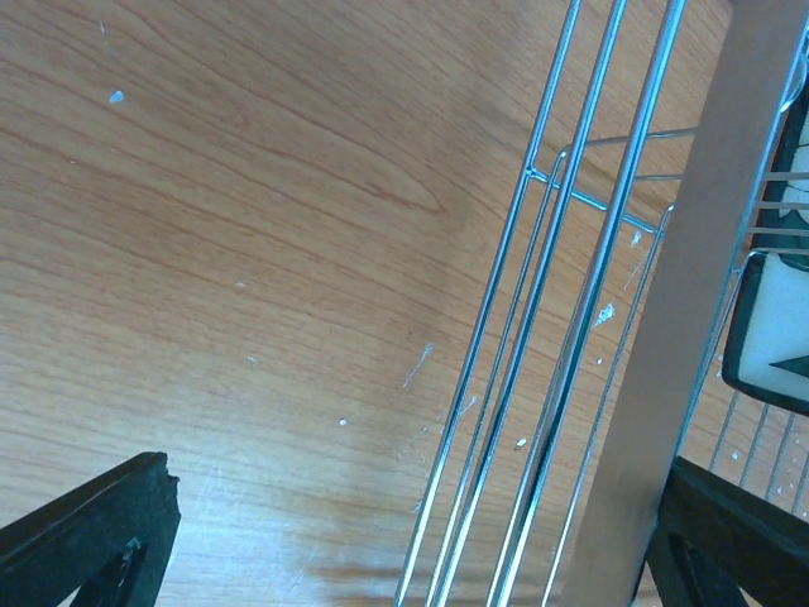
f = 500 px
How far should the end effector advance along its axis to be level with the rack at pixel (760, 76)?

Estimated 0.020m.

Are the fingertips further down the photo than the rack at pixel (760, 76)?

Yes.

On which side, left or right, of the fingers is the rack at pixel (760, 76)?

Easy: right.

